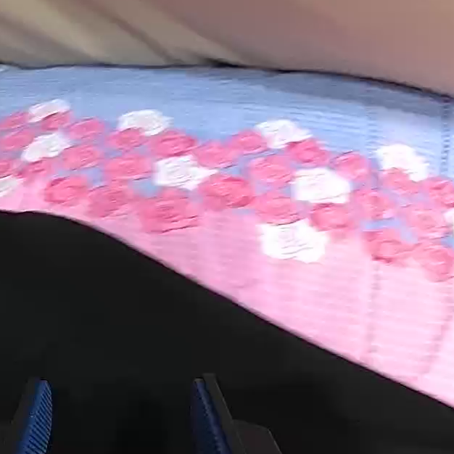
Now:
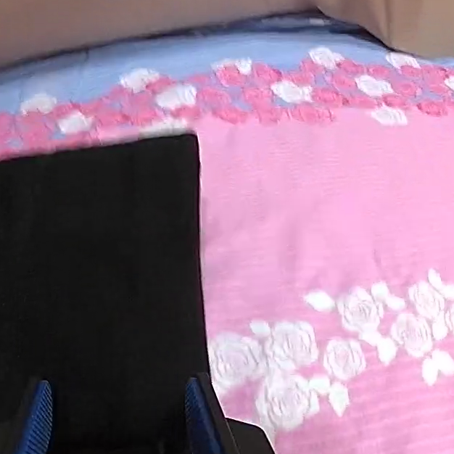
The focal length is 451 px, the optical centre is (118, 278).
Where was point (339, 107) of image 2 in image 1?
out of view
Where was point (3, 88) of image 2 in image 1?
[338, 104]
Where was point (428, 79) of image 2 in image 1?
out of view
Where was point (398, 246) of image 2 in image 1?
out of view
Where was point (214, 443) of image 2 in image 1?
on the gripper
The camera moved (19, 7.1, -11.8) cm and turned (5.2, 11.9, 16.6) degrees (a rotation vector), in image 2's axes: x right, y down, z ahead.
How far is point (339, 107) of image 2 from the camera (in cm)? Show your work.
Match in image 1: out of view, so can't triangulate
Estimated depth ~ 32.2 cm
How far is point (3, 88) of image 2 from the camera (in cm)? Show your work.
Match in image 1: (338, 104)
Lens distortion: too large to triangulate
Estimated depth ~ 45.3 cm
